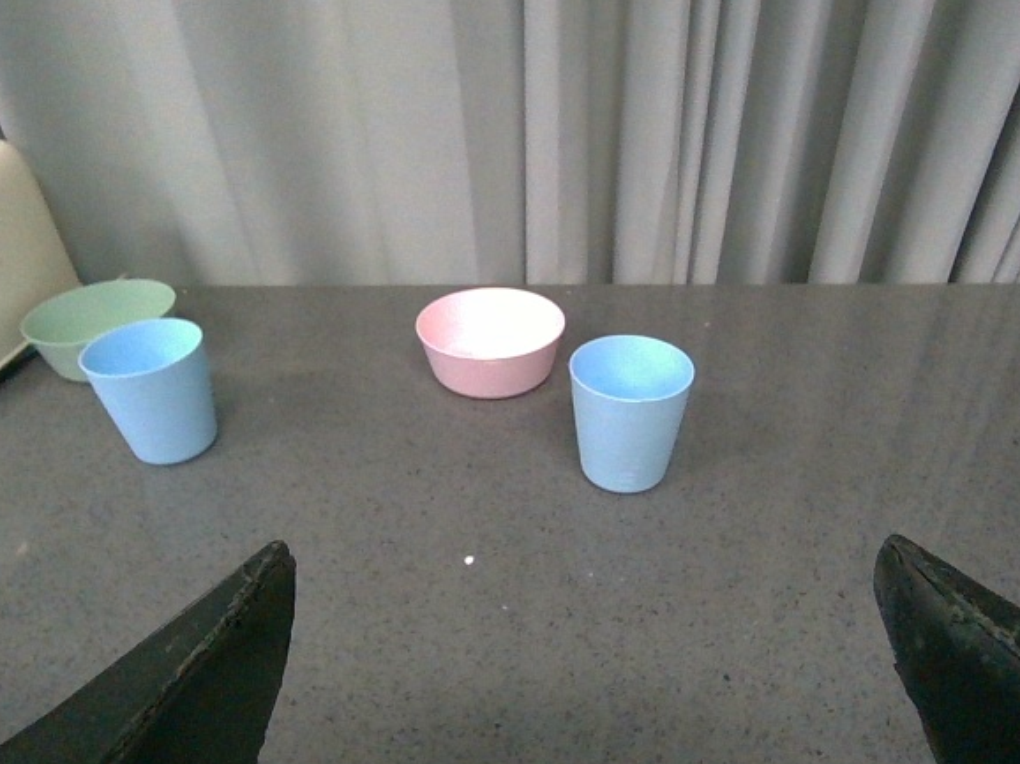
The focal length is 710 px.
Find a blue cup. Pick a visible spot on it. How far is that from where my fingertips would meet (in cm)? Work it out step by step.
Where the fingertips would meet: pixel (579, 558), depth ≈ 10.0 cm
Blue cup: pixel (632, 382), depth ≈ 48.0 cm
Ahead = object depth - fingertip depth = 48.0 - 10.0 = 38.0 cm
Right of the fingertips ≈ 6.6 cm
Down from the fingertips ≈ -3.5 cm
Total distance = √(ahead² + right² + down²) = √(38.0² + 6.6² + (-3.5)²) = 38.7 cm
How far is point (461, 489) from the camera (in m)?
0.471
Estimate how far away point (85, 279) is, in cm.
75.4
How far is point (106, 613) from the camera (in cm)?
38.4
